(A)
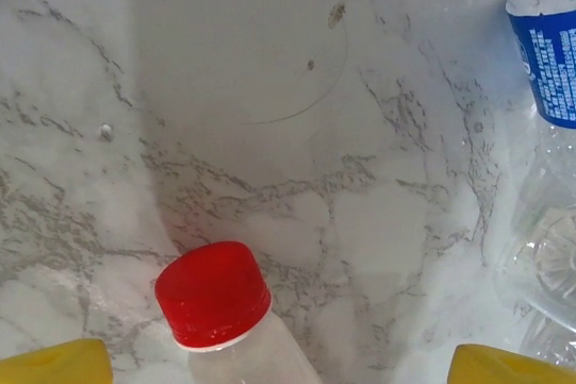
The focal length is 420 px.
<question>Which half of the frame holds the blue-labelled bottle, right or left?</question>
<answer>right</answer>
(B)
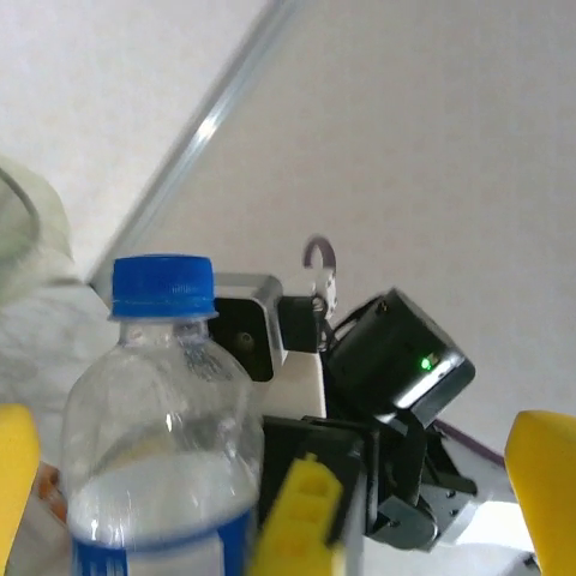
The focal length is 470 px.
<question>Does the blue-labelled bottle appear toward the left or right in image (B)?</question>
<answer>left</answer>
